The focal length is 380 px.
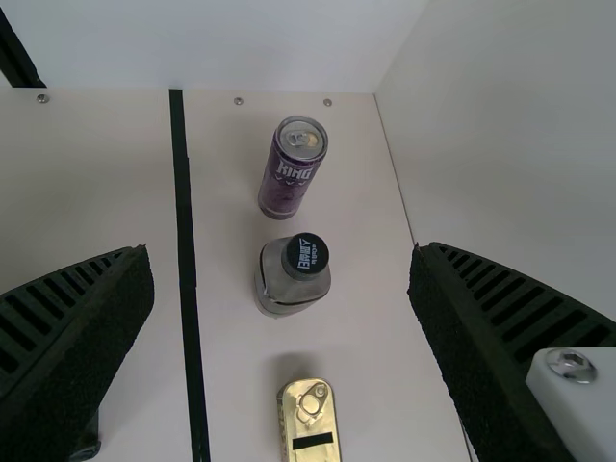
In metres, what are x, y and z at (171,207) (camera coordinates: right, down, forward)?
(-0.175, -0.029, 0.481)

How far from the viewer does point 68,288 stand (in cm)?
8.5

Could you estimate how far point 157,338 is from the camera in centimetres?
42.3

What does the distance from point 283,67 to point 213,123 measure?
0.425 feet

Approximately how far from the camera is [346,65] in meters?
0.56

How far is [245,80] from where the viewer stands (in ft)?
1.82

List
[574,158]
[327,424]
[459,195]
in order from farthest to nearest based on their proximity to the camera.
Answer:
[459,195] → [327,424] → [574,158]

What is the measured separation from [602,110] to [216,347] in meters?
0.43

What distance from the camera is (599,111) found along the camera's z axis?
0.29 meters

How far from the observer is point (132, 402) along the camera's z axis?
396mm

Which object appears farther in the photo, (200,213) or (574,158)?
(200,213)

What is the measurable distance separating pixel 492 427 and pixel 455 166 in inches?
17.04

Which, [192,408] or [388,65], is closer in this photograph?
[192,408]

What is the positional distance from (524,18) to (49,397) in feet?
1.44

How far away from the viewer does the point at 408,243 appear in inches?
21.41

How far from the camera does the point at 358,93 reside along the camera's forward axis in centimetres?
62.2

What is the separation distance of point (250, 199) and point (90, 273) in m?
0.42

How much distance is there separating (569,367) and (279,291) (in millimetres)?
303

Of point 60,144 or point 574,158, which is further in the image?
point 60,144

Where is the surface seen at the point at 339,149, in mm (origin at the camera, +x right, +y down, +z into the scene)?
(46, -123, 574)

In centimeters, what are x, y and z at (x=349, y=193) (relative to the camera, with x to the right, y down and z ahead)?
(6.0, -5.3, 55.0)

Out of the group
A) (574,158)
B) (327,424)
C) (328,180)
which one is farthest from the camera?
(328,180)

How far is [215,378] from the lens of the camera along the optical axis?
42.3 cm
